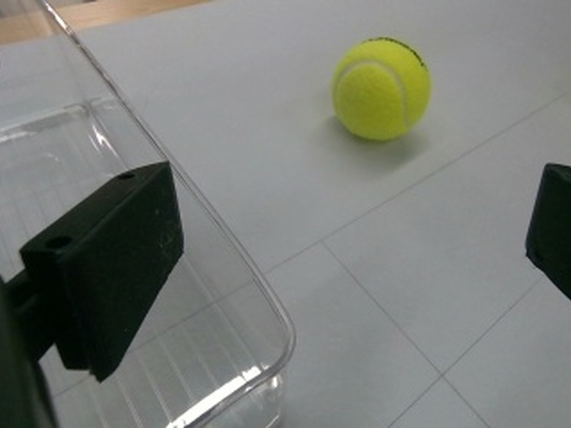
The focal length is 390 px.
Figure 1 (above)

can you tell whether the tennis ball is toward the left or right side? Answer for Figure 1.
right
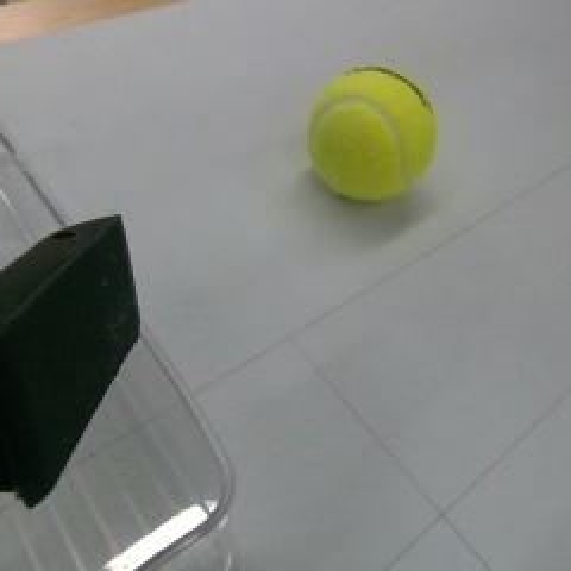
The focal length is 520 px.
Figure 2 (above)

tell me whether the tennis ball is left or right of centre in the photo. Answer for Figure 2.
right
